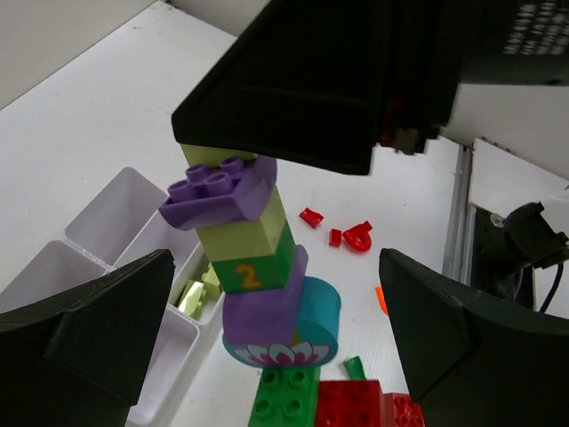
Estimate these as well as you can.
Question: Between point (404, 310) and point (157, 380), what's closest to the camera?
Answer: Point (404, 310)

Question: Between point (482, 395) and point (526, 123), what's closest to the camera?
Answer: Point (482, 395)

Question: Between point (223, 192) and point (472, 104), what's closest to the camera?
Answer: Point (223, 192)

